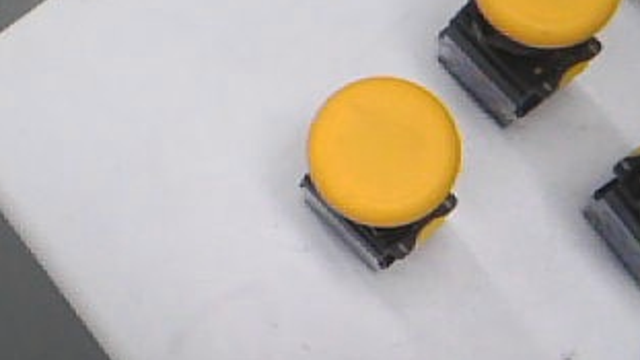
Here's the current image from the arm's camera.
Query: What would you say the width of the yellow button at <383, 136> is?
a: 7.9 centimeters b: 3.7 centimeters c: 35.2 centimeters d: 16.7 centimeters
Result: b
